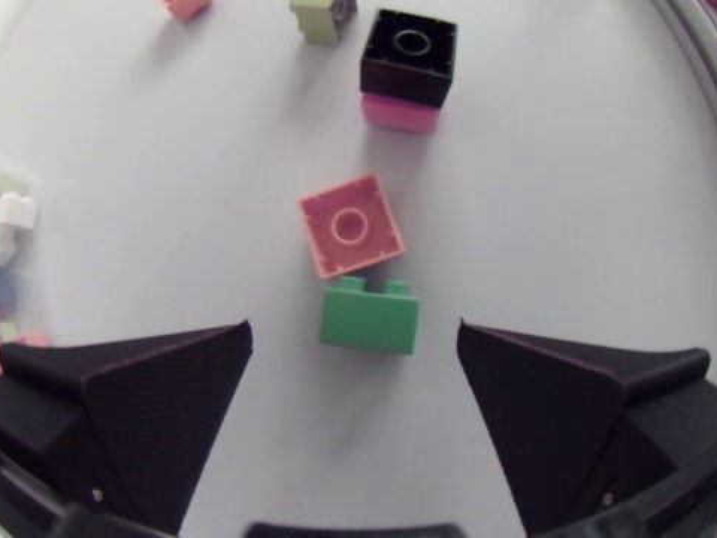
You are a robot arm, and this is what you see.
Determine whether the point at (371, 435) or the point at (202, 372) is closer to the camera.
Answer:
The point at (202, 372)
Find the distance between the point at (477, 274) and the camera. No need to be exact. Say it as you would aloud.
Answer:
Fourteen centimetres
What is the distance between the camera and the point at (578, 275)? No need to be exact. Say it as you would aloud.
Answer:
Thirteen centimetres
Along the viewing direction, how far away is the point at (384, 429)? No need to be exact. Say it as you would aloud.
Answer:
Fourteen centimetres
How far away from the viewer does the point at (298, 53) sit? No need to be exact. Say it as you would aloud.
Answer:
Fifteen centimetres
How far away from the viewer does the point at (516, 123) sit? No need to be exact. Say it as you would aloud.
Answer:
Fourteen centimetres
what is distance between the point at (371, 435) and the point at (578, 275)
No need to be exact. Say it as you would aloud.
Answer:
Twelve centimetres
